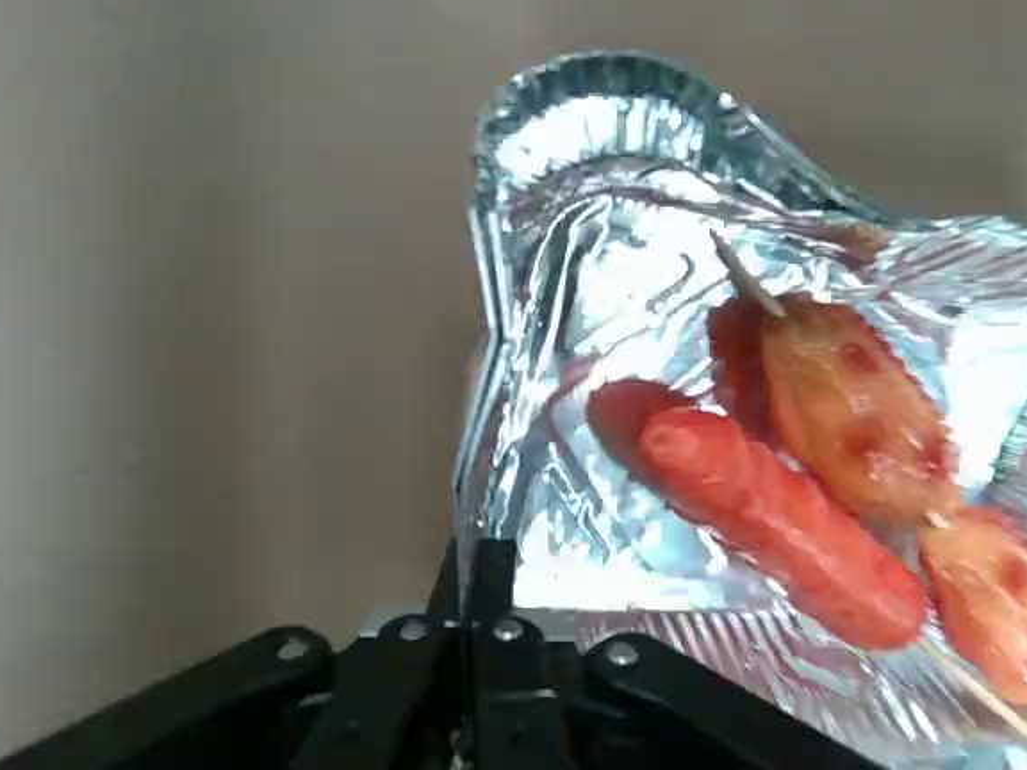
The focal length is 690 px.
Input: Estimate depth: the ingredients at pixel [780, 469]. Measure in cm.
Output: 16.0
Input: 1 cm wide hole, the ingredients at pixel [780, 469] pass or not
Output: No
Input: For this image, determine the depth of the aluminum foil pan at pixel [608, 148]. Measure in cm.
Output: 16.6
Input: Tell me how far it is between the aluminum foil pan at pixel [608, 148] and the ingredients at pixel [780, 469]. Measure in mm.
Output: 86
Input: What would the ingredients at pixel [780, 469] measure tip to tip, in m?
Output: 0.079
